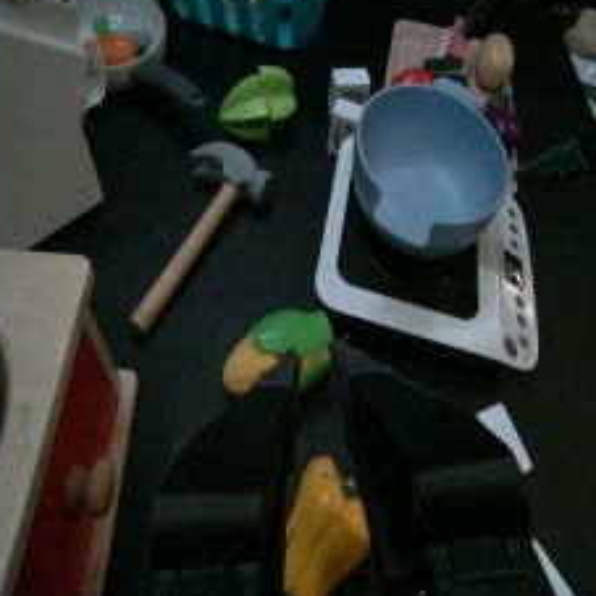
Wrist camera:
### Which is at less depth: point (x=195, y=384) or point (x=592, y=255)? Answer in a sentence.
Point (x=195, y=384) is closer.

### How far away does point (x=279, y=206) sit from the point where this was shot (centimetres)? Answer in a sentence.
I'd estimate 37.8 cm.

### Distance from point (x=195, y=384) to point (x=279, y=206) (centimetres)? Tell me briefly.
Straight line: 14.8 cm.

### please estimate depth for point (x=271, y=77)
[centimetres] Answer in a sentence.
I'd say 39.7 cm.

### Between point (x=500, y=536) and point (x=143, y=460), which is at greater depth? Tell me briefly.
Farther: point (x=143, y=460)

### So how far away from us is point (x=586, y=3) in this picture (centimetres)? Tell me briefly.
Close to 65.6 cm.

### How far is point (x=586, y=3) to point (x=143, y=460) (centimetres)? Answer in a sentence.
That's roughly 82.0 cm.

